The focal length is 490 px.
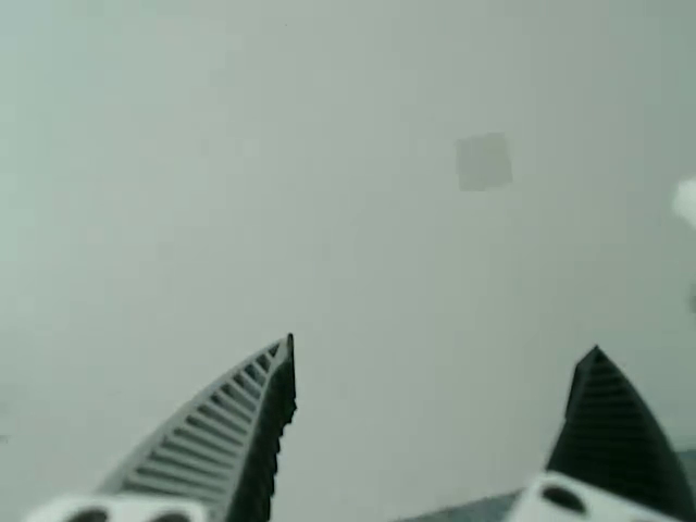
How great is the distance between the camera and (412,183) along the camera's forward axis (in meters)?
0.490

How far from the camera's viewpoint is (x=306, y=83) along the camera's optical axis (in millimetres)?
482

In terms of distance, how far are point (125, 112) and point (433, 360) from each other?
1.289 ft

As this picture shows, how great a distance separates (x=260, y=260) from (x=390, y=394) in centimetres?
19.2

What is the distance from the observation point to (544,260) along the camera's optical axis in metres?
0.499

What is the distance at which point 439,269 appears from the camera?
1.635 feet

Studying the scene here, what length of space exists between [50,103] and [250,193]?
0.685ft

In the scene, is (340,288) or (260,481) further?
(340,288)

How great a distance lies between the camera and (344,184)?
1.607ft

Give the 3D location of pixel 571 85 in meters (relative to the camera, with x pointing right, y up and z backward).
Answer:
(0.219, 0.174, -0.484)

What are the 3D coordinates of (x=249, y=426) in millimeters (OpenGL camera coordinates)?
(-18, -31, -92)

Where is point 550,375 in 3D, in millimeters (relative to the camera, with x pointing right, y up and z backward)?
(210, -117, -512)

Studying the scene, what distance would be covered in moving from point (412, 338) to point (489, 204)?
15.6cm

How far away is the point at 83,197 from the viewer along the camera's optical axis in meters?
0.481

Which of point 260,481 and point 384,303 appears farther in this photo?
point 384,303

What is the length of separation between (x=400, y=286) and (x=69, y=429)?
36.0cm

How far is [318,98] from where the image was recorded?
48.3 centimetres

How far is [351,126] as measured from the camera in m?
0.486

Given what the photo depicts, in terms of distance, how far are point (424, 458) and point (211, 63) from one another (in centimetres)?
45.3

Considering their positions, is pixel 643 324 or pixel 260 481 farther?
pixel 643 324

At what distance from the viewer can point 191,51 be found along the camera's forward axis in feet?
1.571
